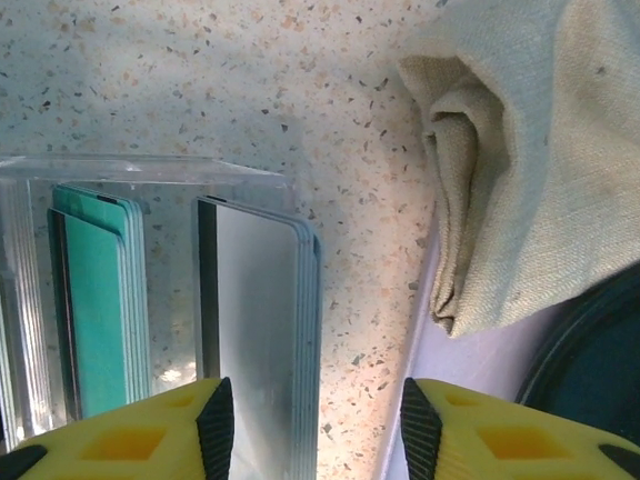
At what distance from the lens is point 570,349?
165 mm

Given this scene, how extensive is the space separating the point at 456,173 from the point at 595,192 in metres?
0.057

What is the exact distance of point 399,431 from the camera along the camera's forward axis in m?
0.180

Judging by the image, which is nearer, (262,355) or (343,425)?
(262,355)

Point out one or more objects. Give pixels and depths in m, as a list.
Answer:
- grey cards (260, 333): 0.097 m
- beige cloth (532, 133): 0.106 m
- dark plate (610, 356): 0.172 m

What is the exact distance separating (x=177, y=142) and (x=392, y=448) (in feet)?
0.483

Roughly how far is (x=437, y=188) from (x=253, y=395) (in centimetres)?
8.2

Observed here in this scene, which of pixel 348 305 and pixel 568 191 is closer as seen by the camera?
pixel 568 191

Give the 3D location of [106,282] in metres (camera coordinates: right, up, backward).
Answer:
(-0.050, -0.010, -0.101)

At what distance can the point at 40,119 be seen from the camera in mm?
139

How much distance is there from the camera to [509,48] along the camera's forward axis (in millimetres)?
104

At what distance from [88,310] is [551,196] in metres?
0.145

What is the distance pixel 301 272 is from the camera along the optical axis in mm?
81

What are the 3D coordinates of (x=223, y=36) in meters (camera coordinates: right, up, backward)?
(-0.032, 0.067, -0.142)

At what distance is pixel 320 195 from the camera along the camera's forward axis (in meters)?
0.157

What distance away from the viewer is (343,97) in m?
0.151

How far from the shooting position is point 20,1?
13.2 cm
